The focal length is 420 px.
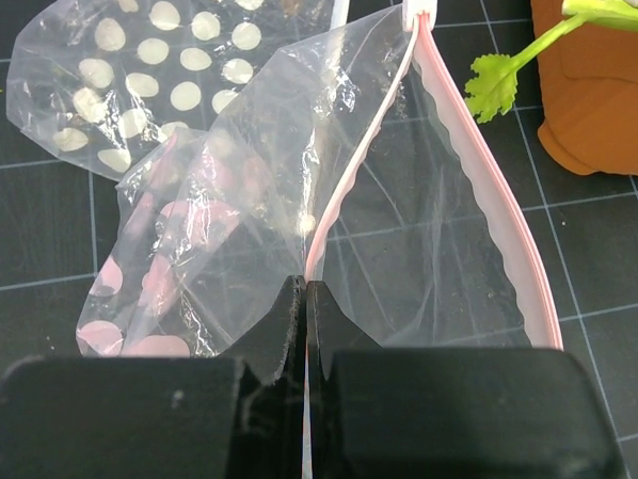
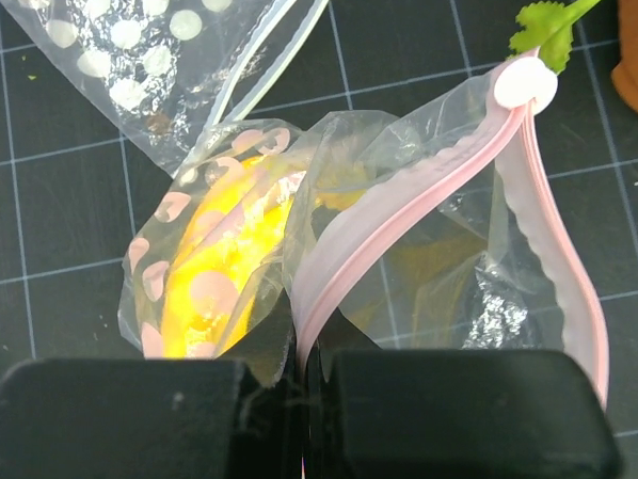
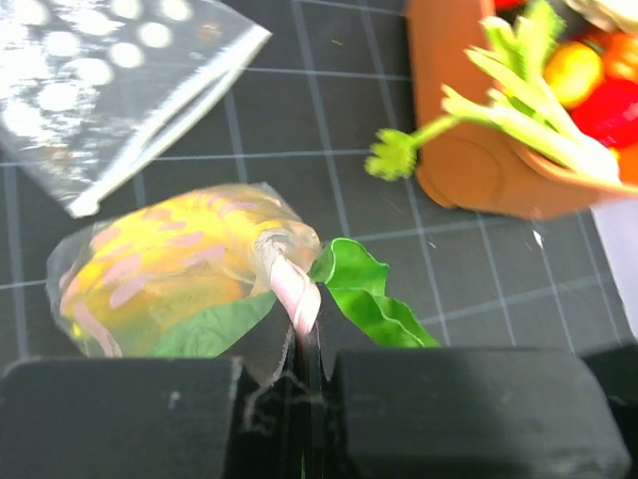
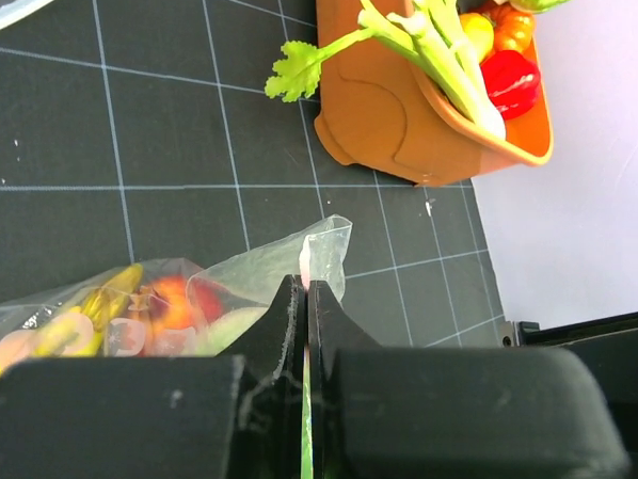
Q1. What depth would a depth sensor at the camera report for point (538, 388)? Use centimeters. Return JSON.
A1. {"result_cm": 3.3}

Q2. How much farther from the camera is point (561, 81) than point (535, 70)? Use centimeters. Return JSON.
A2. {"result_cm": 13.5}

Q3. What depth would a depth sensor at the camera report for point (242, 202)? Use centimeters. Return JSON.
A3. {"result_cm": 41.2}

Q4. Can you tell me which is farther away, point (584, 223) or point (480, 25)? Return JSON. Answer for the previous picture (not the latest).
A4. {"result": "point (584, 223)"}

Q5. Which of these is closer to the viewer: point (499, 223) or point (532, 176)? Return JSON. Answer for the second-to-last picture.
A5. {"result": "point (532, 176)"}

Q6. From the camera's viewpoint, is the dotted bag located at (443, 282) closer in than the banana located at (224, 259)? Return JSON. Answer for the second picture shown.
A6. {"result": false}

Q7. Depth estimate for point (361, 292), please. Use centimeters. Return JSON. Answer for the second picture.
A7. {"result_cm": 34.6}

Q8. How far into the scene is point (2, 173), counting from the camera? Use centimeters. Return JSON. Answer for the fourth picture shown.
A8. {"result_cm": 29.1}

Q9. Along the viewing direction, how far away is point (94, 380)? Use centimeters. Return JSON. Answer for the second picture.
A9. {"result_cm": 3.3}

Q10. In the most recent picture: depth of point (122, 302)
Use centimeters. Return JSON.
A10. {"result_cm": 30.3}

